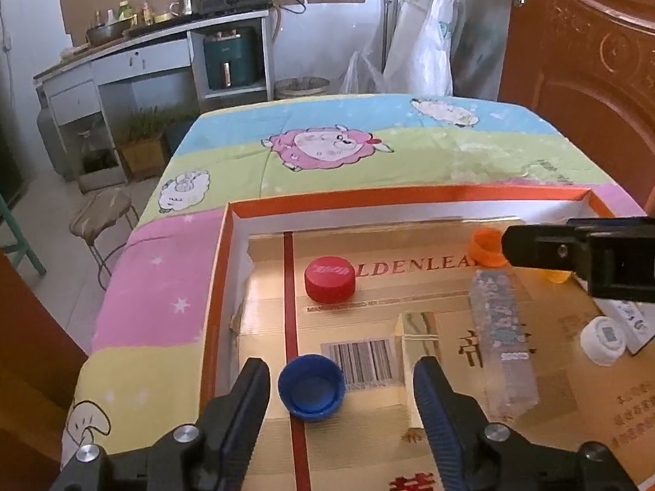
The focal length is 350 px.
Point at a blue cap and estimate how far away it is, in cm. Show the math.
Location: (311, 386)
Edge pixels: (282, 402), (342, 372)
Apparent size = √((342 - 282)² + (402 - 372)²) = 67 px
Actual size ≈ 3.1 cm
Depth = focal length · actual size / apparent size = 350 · 3.1 / 67 = 16.2 cm
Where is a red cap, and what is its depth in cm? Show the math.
Location: (328, 280)
Edge pixels: (303, 280), (355, 280)
Apparent size = 355 - 303 = 52 px
Actual size ≈ 2.9 cm
Depth = focal length · actual size / apparent size = 350 · 2.9 / 52 = 19.5 cm
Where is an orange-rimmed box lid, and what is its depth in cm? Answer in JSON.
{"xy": [220, 288], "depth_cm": 18.1}
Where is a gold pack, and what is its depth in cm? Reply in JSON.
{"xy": [417, 331], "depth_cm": 16.3}
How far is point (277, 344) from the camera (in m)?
0.180
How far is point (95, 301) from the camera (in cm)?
102.6
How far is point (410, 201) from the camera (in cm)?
23.8
